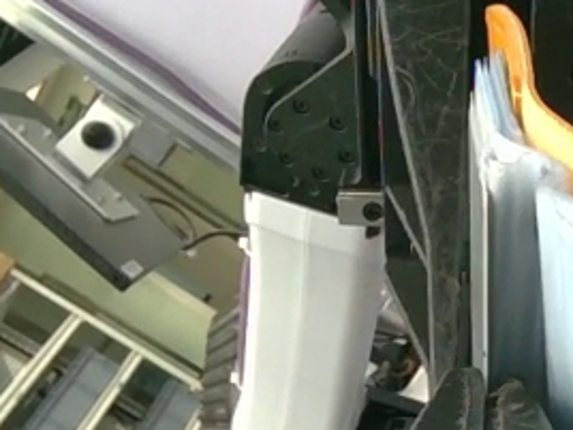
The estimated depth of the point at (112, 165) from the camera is 79 cm.
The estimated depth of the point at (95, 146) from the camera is 78 cm.
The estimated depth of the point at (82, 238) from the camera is 66 cm.
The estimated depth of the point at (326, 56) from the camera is 33 cm.
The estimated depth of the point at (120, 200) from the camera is 80 cm.
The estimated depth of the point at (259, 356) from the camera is 42 cm.
